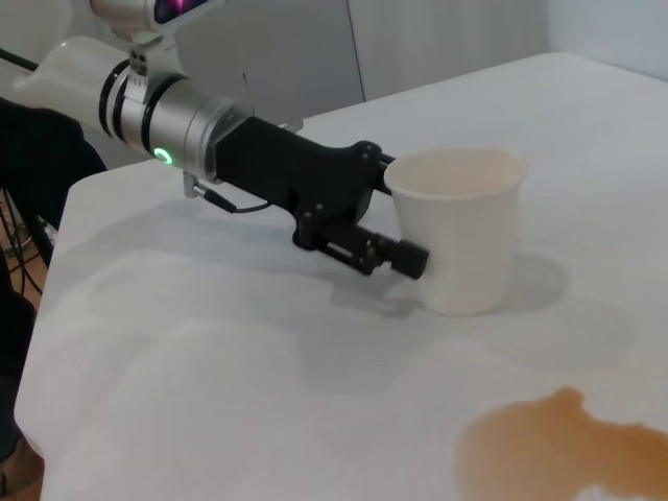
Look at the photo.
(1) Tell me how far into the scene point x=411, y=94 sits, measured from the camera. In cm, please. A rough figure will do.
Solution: ~77 centimeters
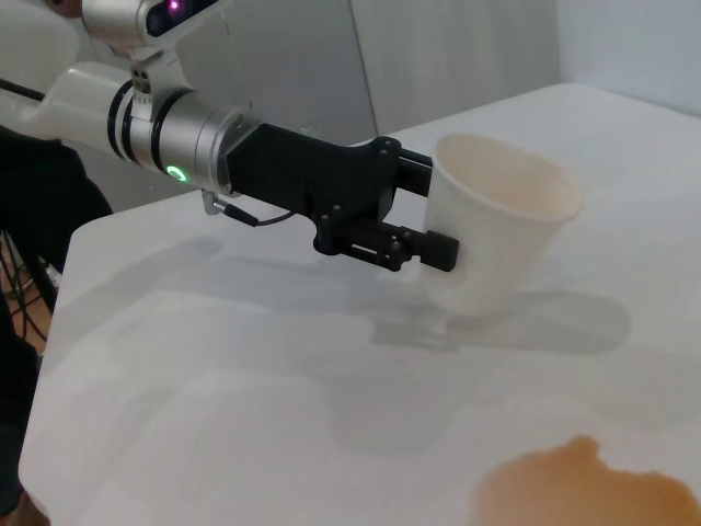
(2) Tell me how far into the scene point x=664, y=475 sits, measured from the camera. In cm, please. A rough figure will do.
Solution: ~29 centimeters
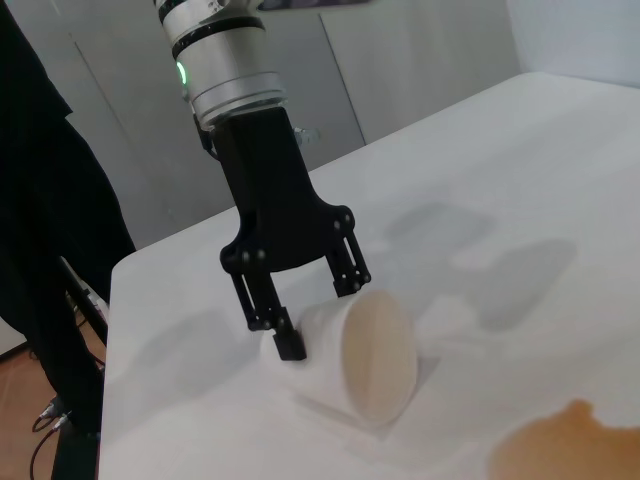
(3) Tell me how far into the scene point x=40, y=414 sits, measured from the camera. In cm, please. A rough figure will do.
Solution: ~181 centimeters
